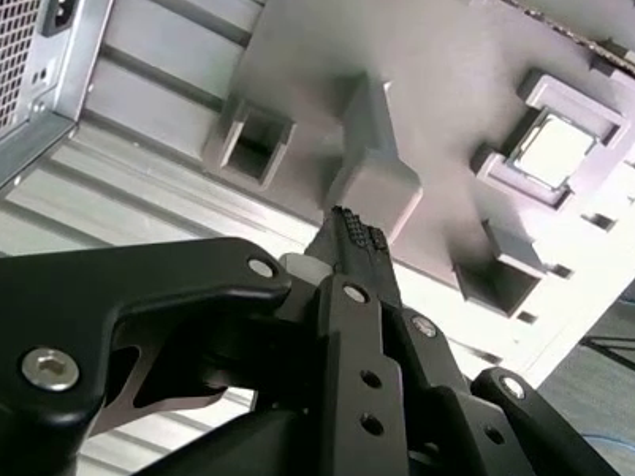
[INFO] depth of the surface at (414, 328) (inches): 5
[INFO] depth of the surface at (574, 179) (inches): 15
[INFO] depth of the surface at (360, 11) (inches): 13
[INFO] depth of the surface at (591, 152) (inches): 14
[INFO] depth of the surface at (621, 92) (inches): 14
